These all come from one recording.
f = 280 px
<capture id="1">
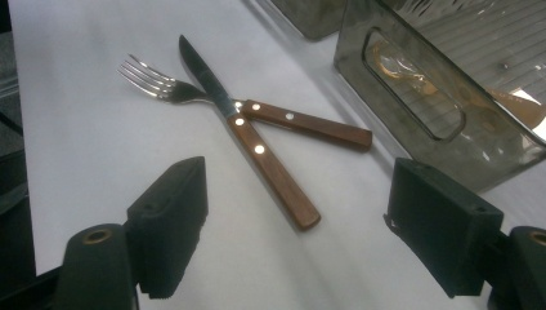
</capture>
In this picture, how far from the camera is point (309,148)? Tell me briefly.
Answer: 206 millimetres from the camera.
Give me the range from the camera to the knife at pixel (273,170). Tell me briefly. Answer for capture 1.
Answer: Estimated at 186 millimetres.
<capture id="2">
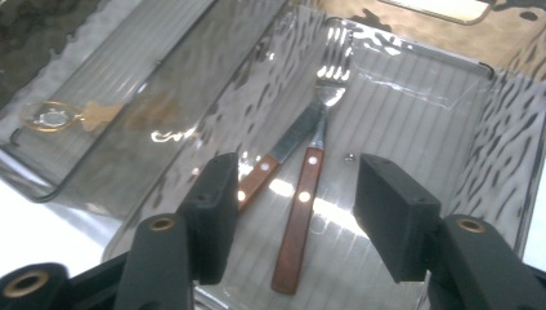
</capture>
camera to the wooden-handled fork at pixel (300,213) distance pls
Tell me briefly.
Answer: 187 millimetres.
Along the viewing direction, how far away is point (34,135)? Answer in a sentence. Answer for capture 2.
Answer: It's about 245 millimetres away.
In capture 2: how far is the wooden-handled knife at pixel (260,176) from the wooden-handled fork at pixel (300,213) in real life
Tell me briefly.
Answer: ~40 millimetres
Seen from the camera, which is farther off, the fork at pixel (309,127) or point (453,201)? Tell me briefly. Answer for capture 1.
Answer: Farther: the fork at pixel (309,127)
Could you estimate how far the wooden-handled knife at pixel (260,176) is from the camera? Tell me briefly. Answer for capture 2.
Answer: Depth: 203 millimetres.
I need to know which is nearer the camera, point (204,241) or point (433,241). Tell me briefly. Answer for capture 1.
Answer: point (433,241)
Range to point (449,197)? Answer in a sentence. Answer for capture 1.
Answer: It's 73 millimetres away.
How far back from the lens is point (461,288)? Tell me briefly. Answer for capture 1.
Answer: Roughly 71 millimetres from the viewpoint.
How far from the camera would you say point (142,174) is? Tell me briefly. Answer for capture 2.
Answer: About 192 millimetres.
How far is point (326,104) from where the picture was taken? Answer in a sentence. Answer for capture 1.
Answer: That's 226 millimetres.
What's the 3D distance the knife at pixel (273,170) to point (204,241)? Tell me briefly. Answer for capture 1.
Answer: About 62 millimetres, straight-line.
